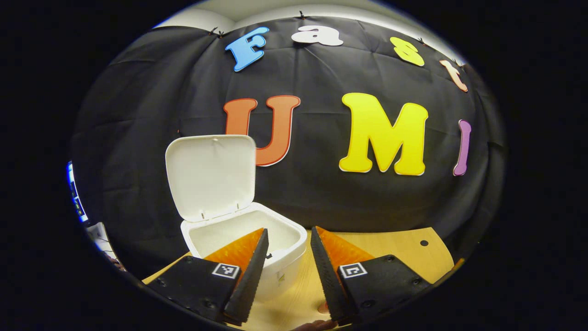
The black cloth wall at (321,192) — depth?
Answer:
It's about 48.9 centimeters away.
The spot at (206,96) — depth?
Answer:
It's about 51.1 centimeters away.
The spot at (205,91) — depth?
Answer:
It's about 50.8 centimeters away.
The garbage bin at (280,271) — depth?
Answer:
It's about 18.3 centimeters away.
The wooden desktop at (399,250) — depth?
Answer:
It's about 37.2 centimeters away.
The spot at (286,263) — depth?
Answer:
It's about 18.6 centimeters away.
